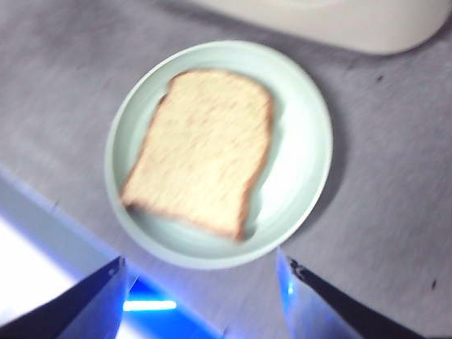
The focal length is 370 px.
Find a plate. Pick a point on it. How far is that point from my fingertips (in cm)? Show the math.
Where the fingertips would meet: pixel (204, 265), depth ≈ 13.4 cm
Plate: pixel (304, 156), depth ≈ 30.2 cm
Forward = object depth − fingertip depth = 30.2 − 13.4 = 16.8 cm
Right of the fingertips ≈ 8.2 cm
Down from the fingertips ≈ -5.7 cm
Distance = √(forward² + right² + down²) = √(16.8² + 8.2² + (-5.7)²) = 19.5 cm
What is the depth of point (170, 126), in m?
0.331
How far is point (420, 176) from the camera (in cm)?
27.7
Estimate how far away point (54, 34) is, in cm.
42.6
